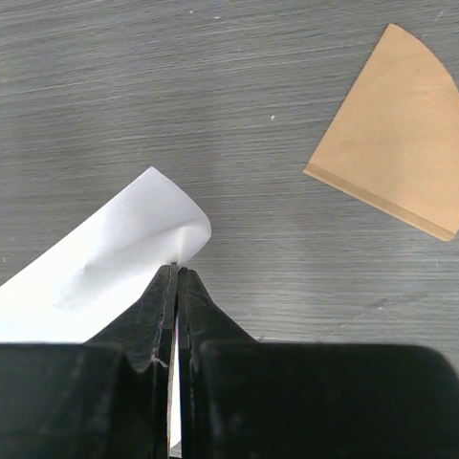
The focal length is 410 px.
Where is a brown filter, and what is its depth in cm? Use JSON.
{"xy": [404, 134], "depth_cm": 29.4}
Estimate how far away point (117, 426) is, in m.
0.039
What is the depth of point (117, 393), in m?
0.038
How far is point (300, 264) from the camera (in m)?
0.323
